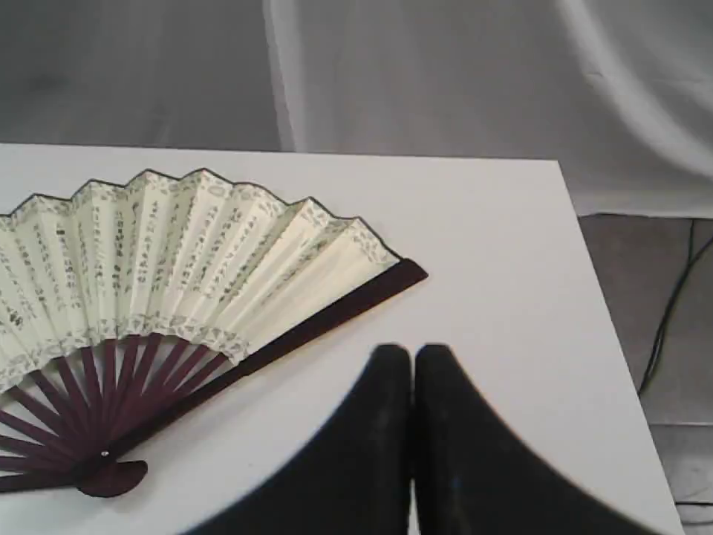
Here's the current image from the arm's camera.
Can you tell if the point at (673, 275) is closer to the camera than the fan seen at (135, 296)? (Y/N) N
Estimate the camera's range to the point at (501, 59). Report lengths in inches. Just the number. 56.1
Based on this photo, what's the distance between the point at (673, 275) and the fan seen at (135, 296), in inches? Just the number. 58.6
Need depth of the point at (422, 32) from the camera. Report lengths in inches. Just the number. 54.1
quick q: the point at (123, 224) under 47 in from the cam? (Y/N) Y
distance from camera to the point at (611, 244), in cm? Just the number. 177.4
